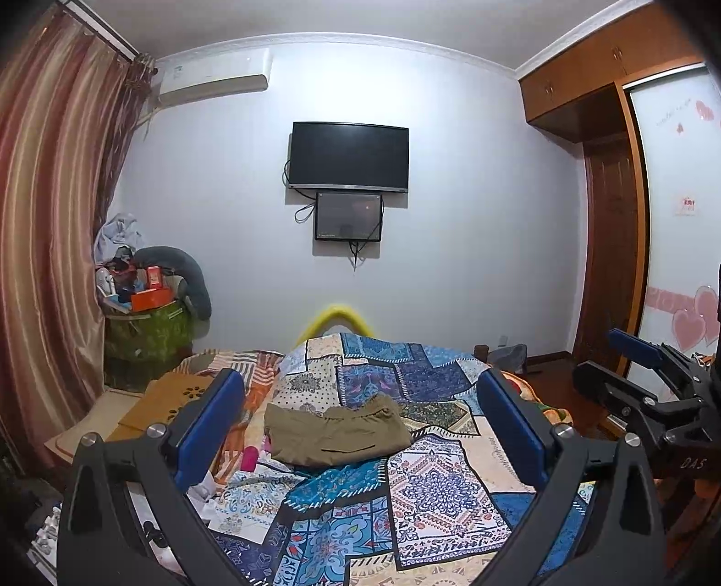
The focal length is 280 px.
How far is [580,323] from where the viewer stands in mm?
1929

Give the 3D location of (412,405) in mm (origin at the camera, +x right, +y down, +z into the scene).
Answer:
(127, 274, 641)

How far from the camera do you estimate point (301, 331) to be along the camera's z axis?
172.5cm

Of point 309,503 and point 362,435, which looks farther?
point 362,435

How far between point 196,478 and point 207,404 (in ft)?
0.099

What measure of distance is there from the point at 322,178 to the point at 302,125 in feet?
1.214

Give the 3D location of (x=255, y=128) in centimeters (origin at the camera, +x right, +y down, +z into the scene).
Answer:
(-66.3, -103.2, 146.7)

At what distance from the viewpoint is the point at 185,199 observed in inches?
58.36

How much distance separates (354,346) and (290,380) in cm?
26.8

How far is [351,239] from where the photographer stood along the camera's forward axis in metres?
1.602

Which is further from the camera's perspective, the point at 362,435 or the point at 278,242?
the point at 278,242

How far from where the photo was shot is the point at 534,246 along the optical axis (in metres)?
1.848

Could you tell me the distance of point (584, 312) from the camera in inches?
74.51

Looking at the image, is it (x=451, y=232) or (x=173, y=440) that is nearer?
(x=173, y=440)

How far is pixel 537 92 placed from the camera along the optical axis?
1.406 metres

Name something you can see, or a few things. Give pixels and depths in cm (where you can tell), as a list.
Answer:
- patchwork bedspread (432, 491): 36.4 cm
- TV (350, 156): 151.2 cm
- wooden wardrobe (611, 216)

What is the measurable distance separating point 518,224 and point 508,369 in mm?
1040

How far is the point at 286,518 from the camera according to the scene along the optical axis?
0.347 meters
